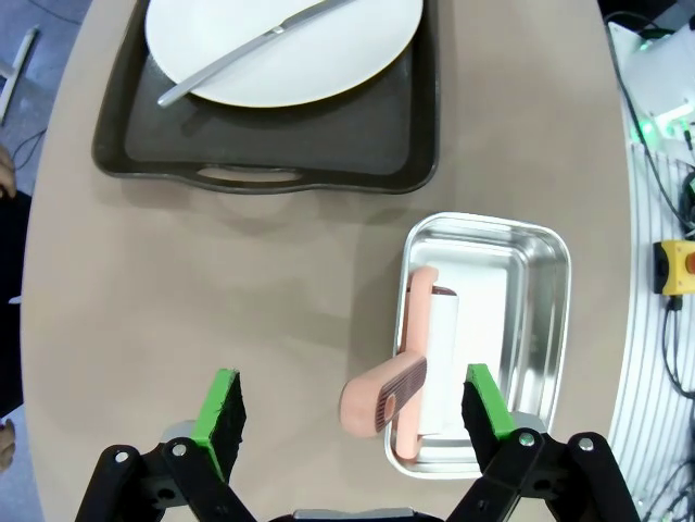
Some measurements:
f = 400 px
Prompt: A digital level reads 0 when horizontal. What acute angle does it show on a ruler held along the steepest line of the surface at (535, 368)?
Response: 83 degrees

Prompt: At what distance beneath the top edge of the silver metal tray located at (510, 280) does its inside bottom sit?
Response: 56 millimetres

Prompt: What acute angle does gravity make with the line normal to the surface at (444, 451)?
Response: 76 degrees

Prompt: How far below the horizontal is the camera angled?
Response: 86 degrees

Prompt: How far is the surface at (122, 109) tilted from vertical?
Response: 33 degrees

